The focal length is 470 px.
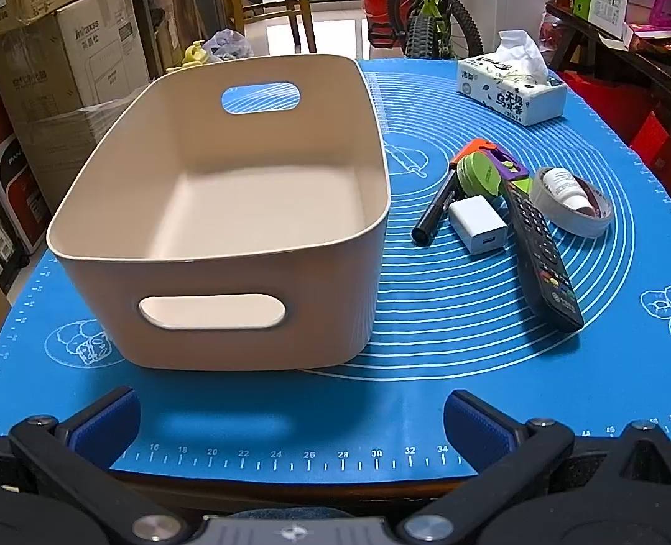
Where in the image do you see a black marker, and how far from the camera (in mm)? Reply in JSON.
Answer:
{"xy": [434, 212], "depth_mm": 401}

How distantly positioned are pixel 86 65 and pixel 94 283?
3.134 feet

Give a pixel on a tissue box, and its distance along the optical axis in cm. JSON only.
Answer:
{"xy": [512, 91], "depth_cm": 53.5}

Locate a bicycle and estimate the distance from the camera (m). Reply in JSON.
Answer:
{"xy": [425, 0], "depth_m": 1.048}

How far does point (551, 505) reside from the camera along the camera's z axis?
0.196 feet

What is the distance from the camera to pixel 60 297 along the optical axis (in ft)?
1.184

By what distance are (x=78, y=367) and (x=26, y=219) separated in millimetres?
1060

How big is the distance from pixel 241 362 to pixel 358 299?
88 millimetres

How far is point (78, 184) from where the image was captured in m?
0.273

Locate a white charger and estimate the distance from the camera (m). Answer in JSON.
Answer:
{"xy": [478, 232], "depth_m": 0.367}

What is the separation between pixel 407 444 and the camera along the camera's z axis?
0.864ft

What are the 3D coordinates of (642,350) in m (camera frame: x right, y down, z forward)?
(0.238, 0.058, 0.298)

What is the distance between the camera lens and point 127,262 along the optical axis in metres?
0.215

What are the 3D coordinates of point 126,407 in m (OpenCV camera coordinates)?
(-0.061, 0.040, 0.123)

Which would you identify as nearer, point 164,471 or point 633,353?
point 164,471

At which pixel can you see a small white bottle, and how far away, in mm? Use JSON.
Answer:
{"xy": [565, 185], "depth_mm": 390}

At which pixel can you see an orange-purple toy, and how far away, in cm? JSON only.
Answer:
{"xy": [494, 156], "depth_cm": 46.3}

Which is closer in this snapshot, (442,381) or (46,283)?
(442,381)

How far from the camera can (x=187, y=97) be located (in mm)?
438

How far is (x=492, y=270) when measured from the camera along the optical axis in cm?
36.7

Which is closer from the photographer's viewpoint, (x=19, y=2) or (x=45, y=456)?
(x=45, y=456)

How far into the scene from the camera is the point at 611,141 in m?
0.532

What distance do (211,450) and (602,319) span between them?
30.2 centimetres
